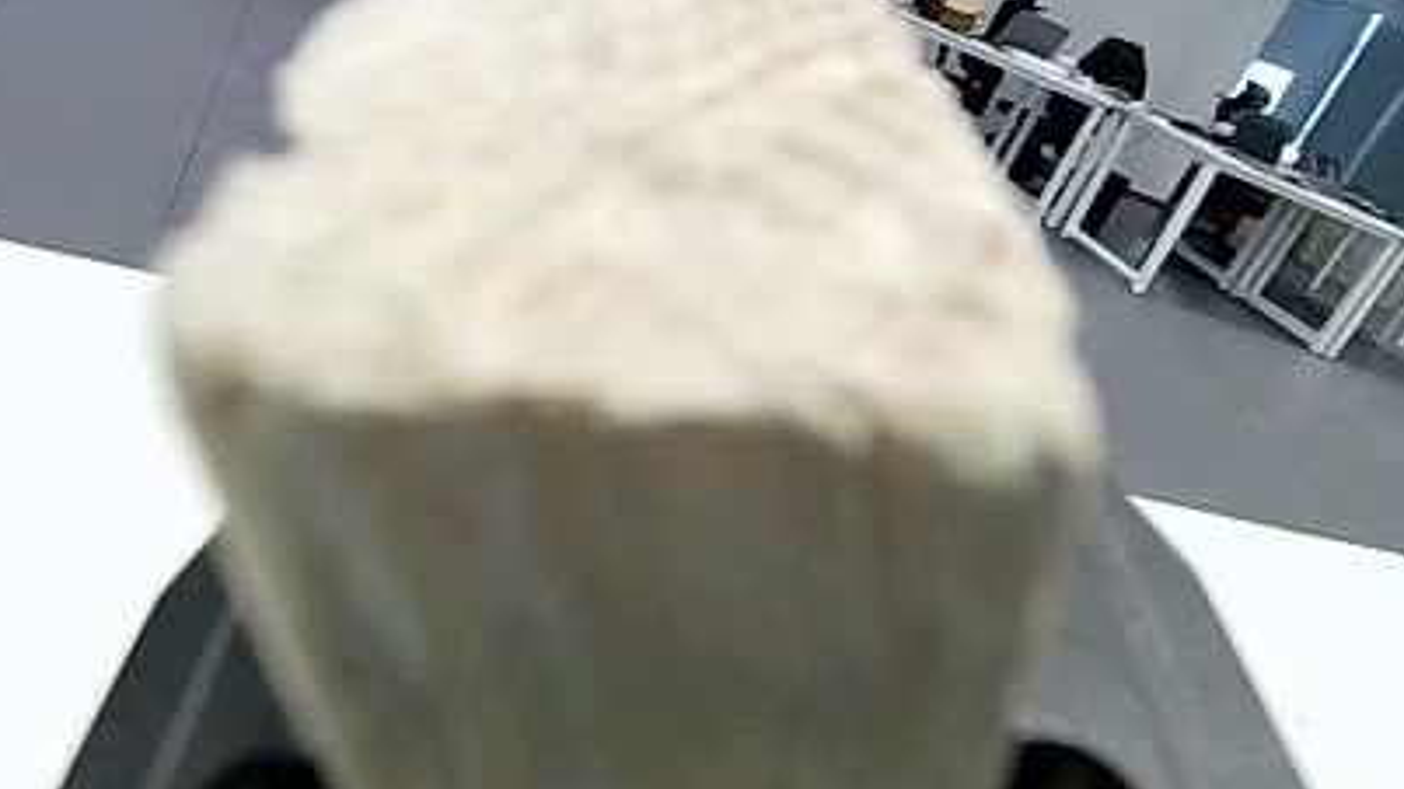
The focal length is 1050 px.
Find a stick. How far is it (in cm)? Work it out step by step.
Pixel: (640, 403)
Opposite edges: (218, 480), (1091, 480)
Size in the image = 1091 - 218 = 873 px
Physical size ≈ 4.2 cm
Depth = focal length * physical size / size in the image = 1050 * 4.2 / 873 = 5.1 cm
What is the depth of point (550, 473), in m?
0.047
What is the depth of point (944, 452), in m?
0.048
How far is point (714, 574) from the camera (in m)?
0.049
